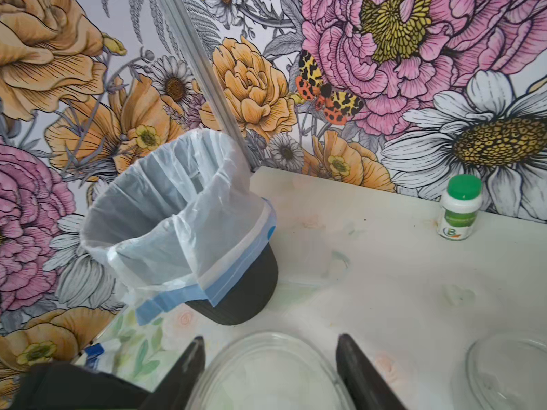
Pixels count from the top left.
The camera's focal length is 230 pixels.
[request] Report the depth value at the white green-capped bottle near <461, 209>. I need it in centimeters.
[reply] 35 cm
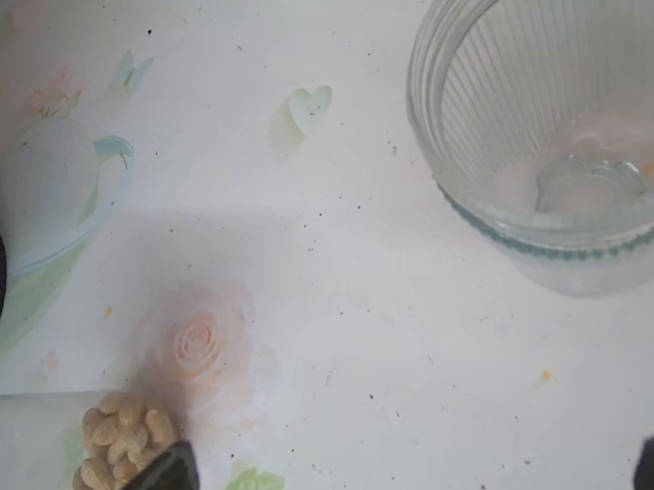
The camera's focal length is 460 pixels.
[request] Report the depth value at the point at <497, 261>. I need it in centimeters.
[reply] 22 cm
